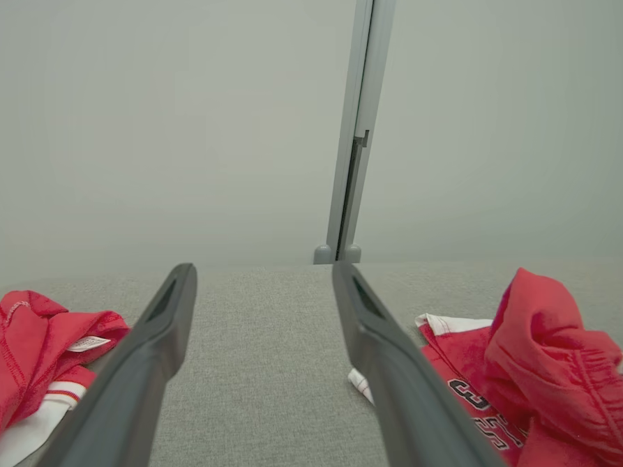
Hey, which is nearer the camera, point <402, 452> or point <266, 389>?
A) point <266, 389>
B) point <402, 452>

B

Where along the depth axis is point <92, 88>, counting from the camera?
A) 0.930 metres
B) 0.576 metres

B

Along the viewing direction, how far away is point <105, 116>?
A) 0.419 metres
B) 0.599 metres

B

What is the depth value of point <91, 194>?
A) 1.117 metres
B) 1.933 metres
C) 3.345 metres
D) 0.645 metres

D

Straight-line distance, point <266, 389> to point <91, 194>?
A) 0.988 metres
B) 0.590 metres
C) 0.353 metres

B

Is point <20, 329> farther from the camera than point <374, 237>?
A) Yes
B) No

B

